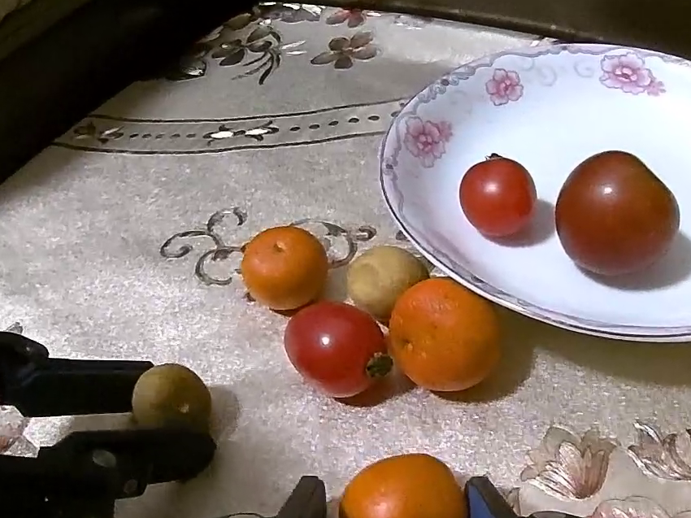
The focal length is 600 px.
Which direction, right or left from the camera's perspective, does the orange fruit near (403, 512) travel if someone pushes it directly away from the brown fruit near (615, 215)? left
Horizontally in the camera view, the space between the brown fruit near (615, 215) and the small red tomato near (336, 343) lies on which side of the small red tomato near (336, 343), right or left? right
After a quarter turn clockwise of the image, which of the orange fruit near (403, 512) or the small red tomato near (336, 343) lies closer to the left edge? the orange fruit
